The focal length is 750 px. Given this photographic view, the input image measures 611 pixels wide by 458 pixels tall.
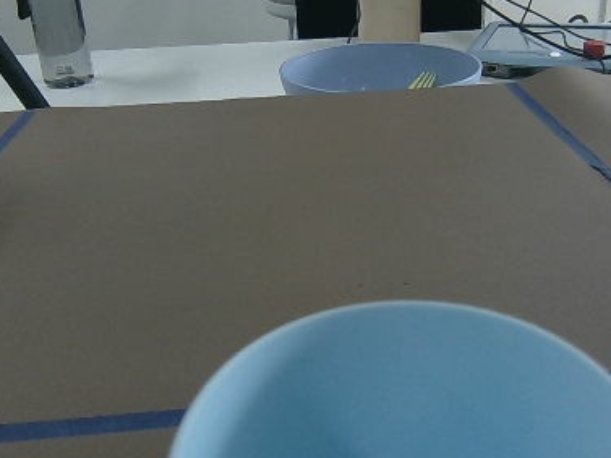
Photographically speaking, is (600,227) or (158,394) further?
(600,227)

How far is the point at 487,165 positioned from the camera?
1.563ft

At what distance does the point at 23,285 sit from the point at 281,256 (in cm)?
12.5

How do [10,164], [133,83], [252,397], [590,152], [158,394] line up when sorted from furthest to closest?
[133,83] → [10,164] → [590,152] → [158,394] → [252,397]

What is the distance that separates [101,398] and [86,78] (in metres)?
0.881

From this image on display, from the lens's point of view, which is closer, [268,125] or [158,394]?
[158,394]

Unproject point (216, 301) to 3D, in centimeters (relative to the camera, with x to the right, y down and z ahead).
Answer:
(-4.1, 3.4, 34.9)

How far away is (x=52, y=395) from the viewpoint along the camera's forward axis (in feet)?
0.968

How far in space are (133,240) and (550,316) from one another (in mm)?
219

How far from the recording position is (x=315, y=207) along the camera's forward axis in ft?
1.430

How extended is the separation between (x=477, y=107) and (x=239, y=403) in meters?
0.470

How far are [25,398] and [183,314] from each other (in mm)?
75

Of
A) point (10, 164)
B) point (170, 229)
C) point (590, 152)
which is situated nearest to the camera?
point (170, 229)

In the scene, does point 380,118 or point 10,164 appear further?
point 380,118

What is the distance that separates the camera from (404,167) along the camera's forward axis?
48.1 cm

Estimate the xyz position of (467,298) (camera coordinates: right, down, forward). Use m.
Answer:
(0.074, 0.032, 0.339)

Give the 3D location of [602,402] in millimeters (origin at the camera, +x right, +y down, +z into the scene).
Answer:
(60, 35, 149)

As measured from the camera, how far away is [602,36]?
1076 millimetres

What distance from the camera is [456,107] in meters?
0.588

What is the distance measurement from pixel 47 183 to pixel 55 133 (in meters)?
0.101

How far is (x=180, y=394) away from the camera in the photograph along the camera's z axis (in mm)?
291

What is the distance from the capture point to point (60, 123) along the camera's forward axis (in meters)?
0.598

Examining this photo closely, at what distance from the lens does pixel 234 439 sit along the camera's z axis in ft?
0.523
